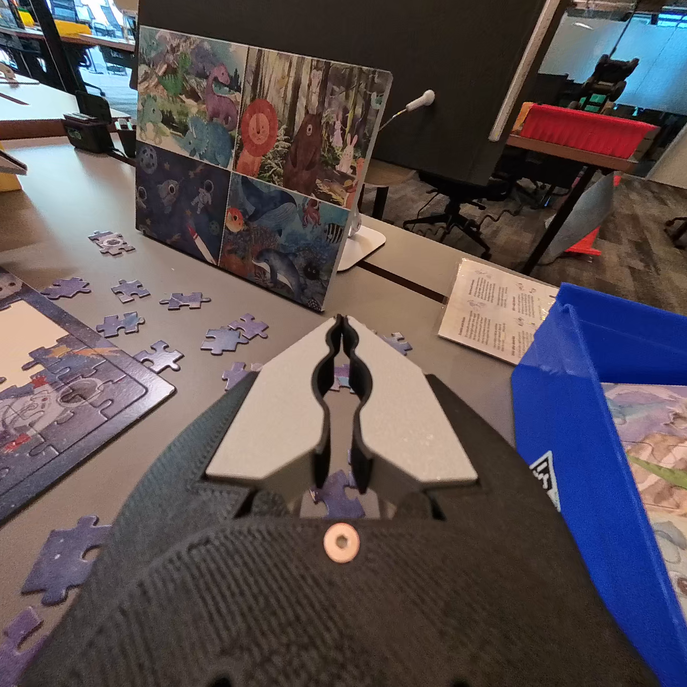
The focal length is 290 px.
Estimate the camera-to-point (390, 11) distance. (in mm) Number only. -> 250
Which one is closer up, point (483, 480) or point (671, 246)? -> point (483, 480)
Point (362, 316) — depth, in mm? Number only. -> 338
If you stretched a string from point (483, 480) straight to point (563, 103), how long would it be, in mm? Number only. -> 2673
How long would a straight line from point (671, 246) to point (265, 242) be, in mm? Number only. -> 4177
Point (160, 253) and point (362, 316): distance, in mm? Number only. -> 277
